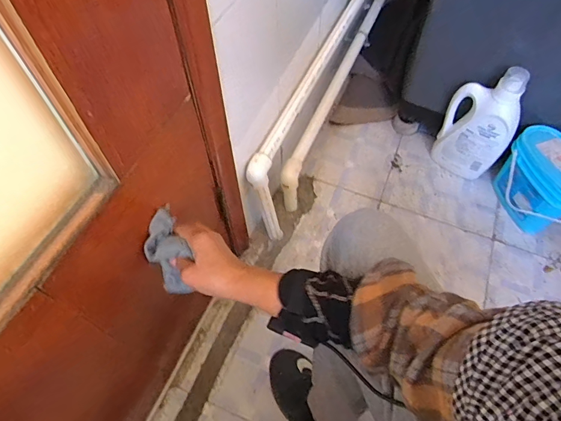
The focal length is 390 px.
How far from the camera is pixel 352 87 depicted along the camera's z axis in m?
1.349

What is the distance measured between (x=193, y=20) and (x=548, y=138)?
88.9 cm

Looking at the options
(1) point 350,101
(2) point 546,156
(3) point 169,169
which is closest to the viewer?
(3) point 169,169

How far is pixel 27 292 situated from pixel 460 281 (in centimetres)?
88.1

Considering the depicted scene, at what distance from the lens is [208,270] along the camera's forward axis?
476 mm

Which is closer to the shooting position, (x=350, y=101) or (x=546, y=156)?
(x=546, y=156)

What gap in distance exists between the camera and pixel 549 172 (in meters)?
0.899

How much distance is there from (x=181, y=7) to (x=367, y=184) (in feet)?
2.483

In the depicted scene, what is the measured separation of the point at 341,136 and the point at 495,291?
23.38 inches

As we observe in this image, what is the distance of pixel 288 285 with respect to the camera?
1.464 ft

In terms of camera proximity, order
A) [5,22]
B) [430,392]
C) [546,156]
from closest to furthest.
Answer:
[5,22] < [430,392] < [546,156]

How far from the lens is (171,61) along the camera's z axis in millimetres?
444

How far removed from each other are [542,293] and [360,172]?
545mm

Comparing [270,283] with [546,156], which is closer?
[270,283]

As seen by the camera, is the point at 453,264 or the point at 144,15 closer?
the point at 144,15

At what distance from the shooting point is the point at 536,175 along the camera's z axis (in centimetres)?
91.9

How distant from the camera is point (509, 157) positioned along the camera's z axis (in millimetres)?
991

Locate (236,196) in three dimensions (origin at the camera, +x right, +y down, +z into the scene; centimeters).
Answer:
(-8.6, -2.8, 77.9)

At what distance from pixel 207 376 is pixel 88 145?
1.936 ft

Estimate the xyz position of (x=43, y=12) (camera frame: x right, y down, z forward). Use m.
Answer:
(-0.167, -0.139, 0.283)

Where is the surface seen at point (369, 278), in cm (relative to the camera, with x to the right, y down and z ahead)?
(10.0, 7.6, 43.0)

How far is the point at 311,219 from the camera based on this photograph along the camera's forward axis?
101.0 cm

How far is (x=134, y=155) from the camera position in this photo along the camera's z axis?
439 mm
